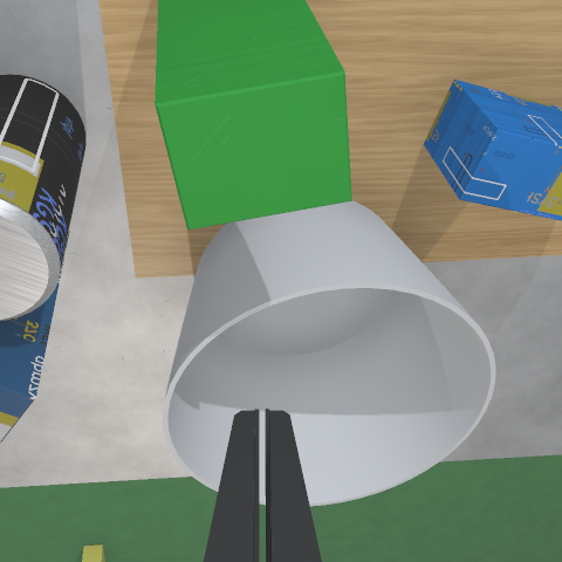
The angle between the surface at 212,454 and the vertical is 10°.
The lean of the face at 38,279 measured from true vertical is 90°.
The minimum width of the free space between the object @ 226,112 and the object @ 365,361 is 6.8 cm.
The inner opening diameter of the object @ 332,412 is 17.9 cm.
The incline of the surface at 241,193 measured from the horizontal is 0°.
